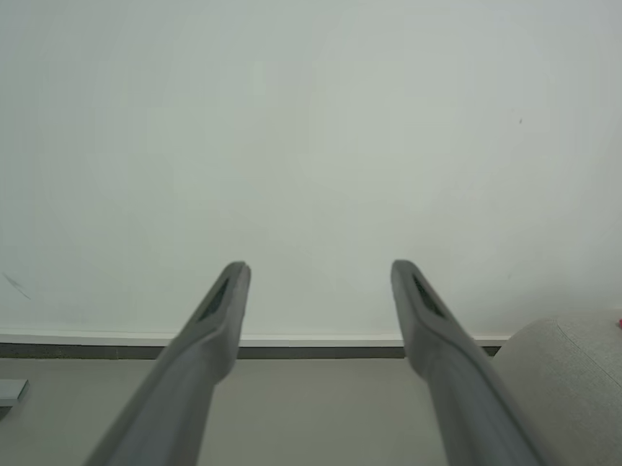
How far do you reckon point column 379, row 140 is from point column 398, row 179? Measure in cm.
Answer:
8.8
What's the range from the camera to point column 129, row 258? Measure in cm.
Answer:
64.3
point column 75, row 281 or point column 107, row 109 nearer to camera
Answer:
point column 107, row 109
